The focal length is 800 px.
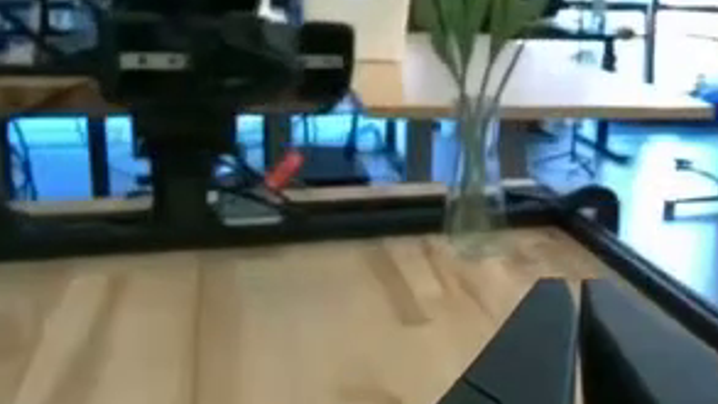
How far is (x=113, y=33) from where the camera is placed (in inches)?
21.38

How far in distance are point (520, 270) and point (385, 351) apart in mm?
192

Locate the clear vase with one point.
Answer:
(479,192)

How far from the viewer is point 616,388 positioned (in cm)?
8.1

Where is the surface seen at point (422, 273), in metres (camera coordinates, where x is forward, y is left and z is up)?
(0.698, -0.057, -0.061)

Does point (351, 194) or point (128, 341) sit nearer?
point (128, 341)

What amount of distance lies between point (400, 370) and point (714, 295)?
98.11 inches

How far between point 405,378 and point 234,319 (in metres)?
0.155

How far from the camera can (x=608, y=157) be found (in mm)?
4461

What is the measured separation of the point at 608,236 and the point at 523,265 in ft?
0.323

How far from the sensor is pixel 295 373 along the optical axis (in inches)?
20.93

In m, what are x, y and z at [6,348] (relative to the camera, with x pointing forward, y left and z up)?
(0.585, 0.229, -0.097)

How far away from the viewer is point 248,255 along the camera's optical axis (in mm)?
754

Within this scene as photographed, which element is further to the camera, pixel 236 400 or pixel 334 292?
pixel 334 292

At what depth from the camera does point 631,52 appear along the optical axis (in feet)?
15.424

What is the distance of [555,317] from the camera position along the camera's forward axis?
0.290 feet

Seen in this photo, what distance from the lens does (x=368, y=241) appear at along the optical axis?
781 millimetres
